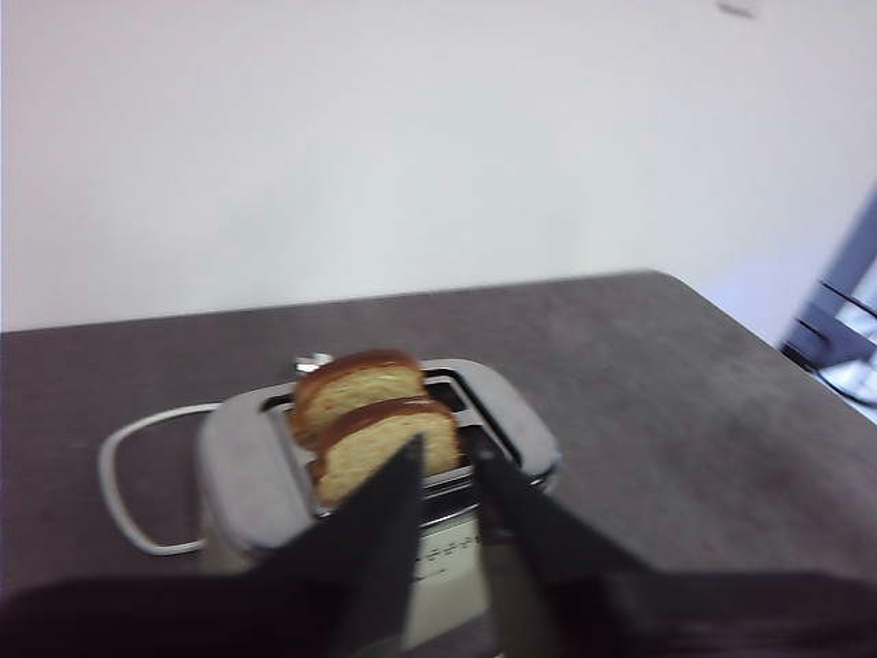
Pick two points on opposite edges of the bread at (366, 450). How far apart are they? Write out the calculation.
Physical span ≈ 9.4 cm
Edge pixels: (310, 468), (454, 423)
Span in pixels = √((454 - 310)² + (468 - 423)²) = 151 px
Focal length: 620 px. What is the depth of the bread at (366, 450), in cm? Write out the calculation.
Distance from the camera = focal length × physical span / span in pixels = 620 × 9.4 / 151 = 38.6 cm
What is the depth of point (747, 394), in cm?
92.4
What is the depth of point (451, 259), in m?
0.964
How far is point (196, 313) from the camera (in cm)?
81.5
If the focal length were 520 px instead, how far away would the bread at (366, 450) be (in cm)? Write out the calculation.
Distance from the camera = focal length × physical span / span in pixels = 520 × 9.4 / 151 = 32.4 cm
